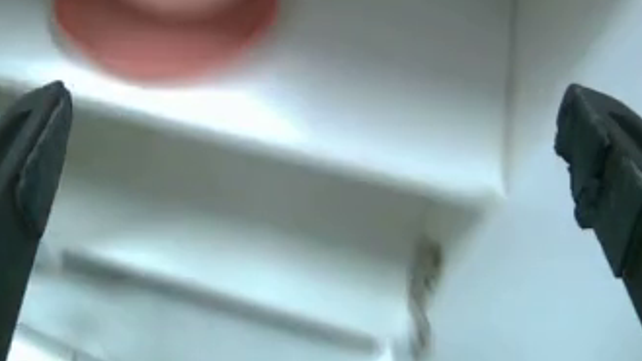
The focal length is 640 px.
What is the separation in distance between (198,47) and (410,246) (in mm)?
354

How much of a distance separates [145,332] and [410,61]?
472mm

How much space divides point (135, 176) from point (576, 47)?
19.64 inches

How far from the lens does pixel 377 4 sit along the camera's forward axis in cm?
47.9

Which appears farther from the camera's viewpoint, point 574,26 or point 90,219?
point 90,219

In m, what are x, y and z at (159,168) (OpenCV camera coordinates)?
(-0.181, -0.011, 0.710)

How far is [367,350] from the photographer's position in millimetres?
760

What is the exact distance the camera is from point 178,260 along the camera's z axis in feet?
2.208

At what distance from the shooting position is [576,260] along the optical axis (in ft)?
1.036

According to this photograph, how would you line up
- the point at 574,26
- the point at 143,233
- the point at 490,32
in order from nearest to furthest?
the point at 574,26 → the point at 490,32 → the point at 143,233

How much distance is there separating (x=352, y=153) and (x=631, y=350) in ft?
0.673

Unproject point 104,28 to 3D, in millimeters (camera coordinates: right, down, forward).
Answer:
(-153, -106, 435)

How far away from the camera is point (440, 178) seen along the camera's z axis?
41.9cm

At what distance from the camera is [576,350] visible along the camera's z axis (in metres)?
0.305

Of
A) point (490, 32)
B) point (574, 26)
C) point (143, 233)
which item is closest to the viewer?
point (574, 26)

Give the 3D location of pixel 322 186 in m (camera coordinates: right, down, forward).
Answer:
(0.002, 0.008, 0.711)

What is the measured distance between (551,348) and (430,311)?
0.240 metres

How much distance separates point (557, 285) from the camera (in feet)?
1.096

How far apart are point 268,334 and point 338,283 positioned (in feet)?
0.448

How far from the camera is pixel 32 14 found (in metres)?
0.450

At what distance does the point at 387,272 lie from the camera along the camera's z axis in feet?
2.225

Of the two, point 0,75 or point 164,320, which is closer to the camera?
point 0,75

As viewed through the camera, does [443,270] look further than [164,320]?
No
